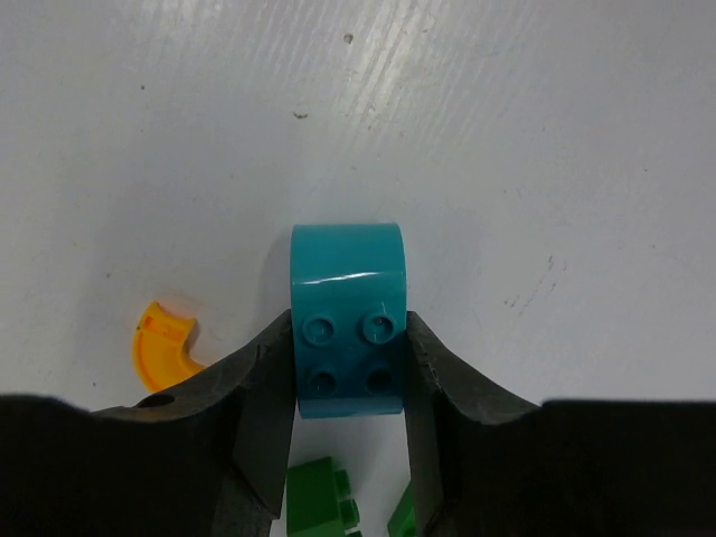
Query: How wide do my fingers need to spread to hold the cyan lego at (349, 288)? Measure in centimeters. Number only.
Result: 3.2
Query: wondering how long the cyan lego at (349, 288) is
Measure in centimeters. Number only.
Result: 5.7
